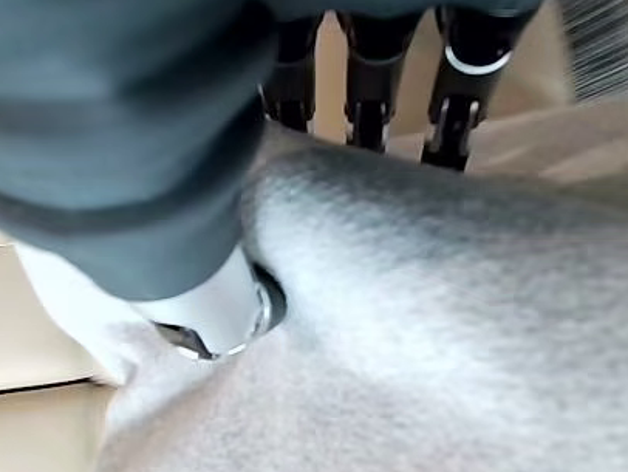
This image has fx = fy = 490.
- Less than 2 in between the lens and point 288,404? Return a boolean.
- False
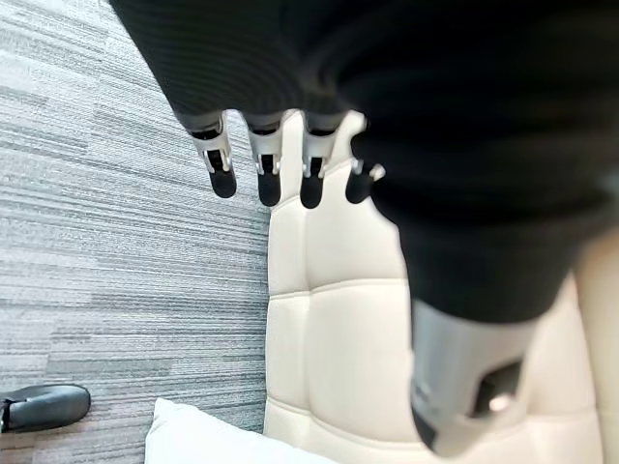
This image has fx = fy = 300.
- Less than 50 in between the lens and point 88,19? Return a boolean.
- True
